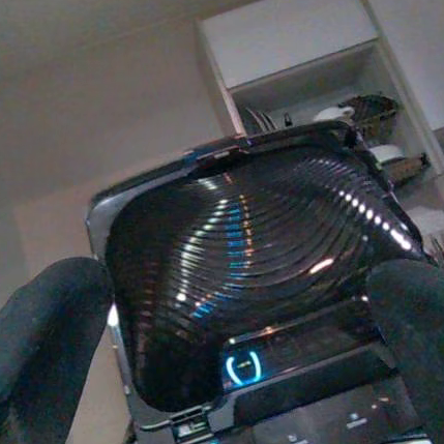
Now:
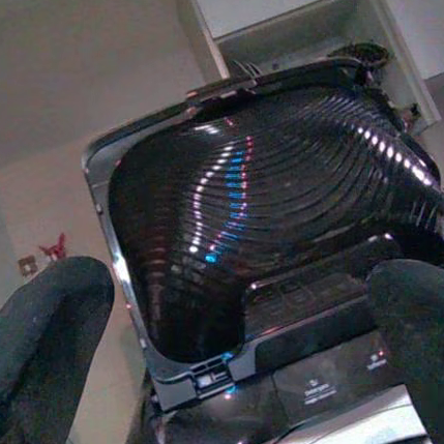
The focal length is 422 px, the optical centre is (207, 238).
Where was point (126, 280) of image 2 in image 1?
[116, 328]
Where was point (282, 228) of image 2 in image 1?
[264, 284]
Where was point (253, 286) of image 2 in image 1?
[231, 341]
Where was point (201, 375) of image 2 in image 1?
[180, 424]
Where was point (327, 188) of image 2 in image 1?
[309, 248]
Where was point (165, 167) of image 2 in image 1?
[158, 221]
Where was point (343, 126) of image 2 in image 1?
[327, 188]
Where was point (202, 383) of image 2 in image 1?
[181, 432]
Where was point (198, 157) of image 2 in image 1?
[191, 214]
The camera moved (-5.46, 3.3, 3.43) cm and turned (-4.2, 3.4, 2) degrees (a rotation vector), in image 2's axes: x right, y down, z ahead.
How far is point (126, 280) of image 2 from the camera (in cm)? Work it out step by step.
Same point in image 1: (116, 328)
Lens distortion: small
Without the rotation = (116, 328) rotated by (4.2, -3.4, -2) degrees = (93, 301)
Parallax in x = 93 - 126 = -33 px
Pixels from centre = 93 - 207 = -114 px
Depth = (focal length * move right - pixels from centre * move ahead) / parallax = (422 * (-5.46) - (-114) * 3.43) / (-33) = (-2304.12 - (-391.02)) / (-33) = -1913.1 / (-33) = 58.0 cm
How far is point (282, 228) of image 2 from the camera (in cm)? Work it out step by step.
Same point in image 1: (264, 284)
Lens distortion: small
Without the rotation = (264, 284) rotated by (4.2, -3.4, -2) degrees = (239, 251)
Parallax in x = 239 - 282 = -43 px
Pixels from centre = 239 - 207 = 32 px
Depth = (focal length * move right - pixels from centre * move ahead) / parallax = (422 * (-5.46) - 32 * 3.43) / (-43) = (-2304.12 - 109.76) / (-43) = -2413.88 / (-43) = 56.1 cm
